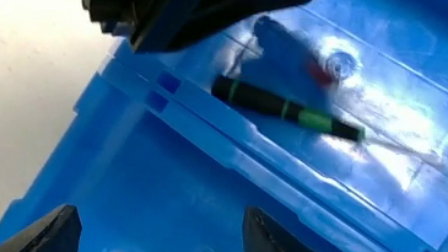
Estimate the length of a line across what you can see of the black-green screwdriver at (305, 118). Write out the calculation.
True size ≈ 10.3 cm
Edge pixels: (212, 83), (362, 141)
Apparent size = √((362 − 212)² + (141 − 83)²) = 161 px
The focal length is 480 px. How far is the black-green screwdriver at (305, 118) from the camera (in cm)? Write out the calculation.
Distance from the camera = focal length × true size ÷ apparent size = 480 × 10.3 ÷ 161 = 30.7 cm
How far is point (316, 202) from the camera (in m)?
0.20
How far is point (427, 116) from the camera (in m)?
0.29
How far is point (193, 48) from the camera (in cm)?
33.4
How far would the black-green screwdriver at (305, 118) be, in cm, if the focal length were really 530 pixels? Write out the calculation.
Distance from the camera = focal length × true size ÷ apparent size = 530 × 10.3 ÷ 161 = 33.9 cm
